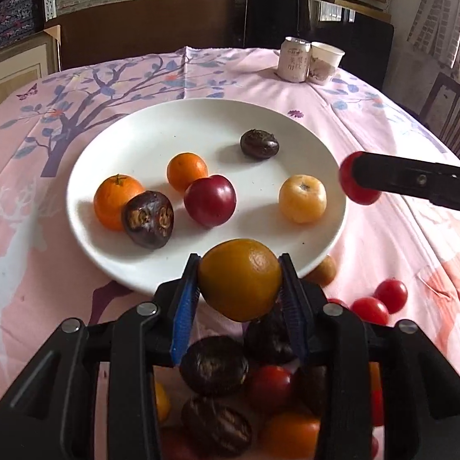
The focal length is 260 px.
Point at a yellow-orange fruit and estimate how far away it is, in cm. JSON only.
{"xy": [240, 278], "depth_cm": 9.8}
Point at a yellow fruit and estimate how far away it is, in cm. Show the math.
Pixel: (302, 199)
Edge pixels: (302, 174), (302, 225)
Apparent size = 225 - 174 = 51 px
Physical size ~ 4.3 cm
Distance from the camera = focal length * physical size / apparent size = 260 * 4.3 / 51 = 21.9 cm
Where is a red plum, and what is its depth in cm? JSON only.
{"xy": [210, 200], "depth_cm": 18.8}
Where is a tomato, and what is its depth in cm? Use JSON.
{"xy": [354, 187], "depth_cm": 13.0}
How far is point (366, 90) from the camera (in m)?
0.49
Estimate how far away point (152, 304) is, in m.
0.08
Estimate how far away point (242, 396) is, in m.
0.12
